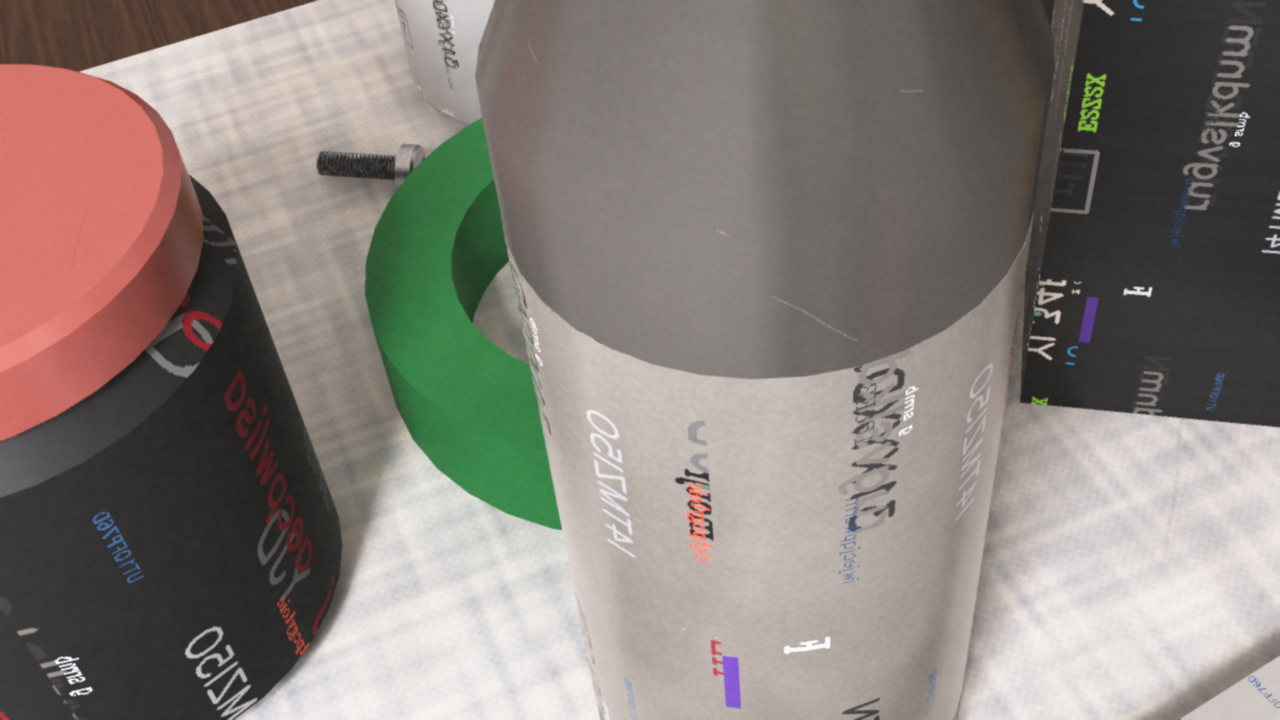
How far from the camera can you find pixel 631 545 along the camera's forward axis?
0.19 meters

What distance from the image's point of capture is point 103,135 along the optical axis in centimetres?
22.4

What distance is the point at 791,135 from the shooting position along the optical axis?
0.456 ft

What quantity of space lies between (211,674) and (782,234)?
0.15 meters

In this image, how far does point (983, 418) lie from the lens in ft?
0.59

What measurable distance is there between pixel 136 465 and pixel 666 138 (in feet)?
0.36

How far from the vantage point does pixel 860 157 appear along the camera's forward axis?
0.14 meters

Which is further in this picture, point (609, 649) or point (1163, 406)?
point (1163, 406)

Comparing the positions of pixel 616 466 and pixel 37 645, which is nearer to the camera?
pixel 616 466

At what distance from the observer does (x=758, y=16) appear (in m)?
0.14

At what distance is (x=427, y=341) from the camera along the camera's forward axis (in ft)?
0.96

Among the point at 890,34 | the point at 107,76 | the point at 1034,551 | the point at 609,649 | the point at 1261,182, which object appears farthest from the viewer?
the point at 107,76

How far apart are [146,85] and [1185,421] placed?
268mm

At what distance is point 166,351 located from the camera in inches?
8.54

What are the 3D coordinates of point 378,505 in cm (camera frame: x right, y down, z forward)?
(-5.1, 2.8, 29.8)

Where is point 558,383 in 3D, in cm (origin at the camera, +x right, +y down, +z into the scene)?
(-0.9, 0.3, 17.7)

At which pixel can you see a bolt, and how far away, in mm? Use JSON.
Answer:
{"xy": [371, 164], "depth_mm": 356}
